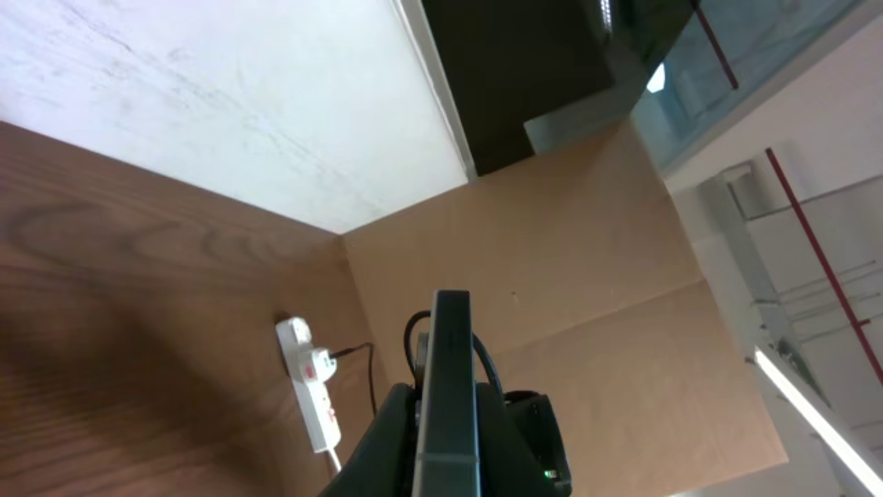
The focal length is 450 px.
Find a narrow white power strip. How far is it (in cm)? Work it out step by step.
Location: (311, 365)
Endpoints: (296, 318), (337, 444)
Size in pixels = √((337 - 296)² + (444 - 318)²) = 133 px
Real size ≈ 20.7 cm
Distance from the camera = focal length × real size / size in pixels = 450 × 20.7 / 133 = 70.0 cm
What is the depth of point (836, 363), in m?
2.564
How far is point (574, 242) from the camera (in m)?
1.031
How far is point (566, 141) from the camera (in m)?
1.057
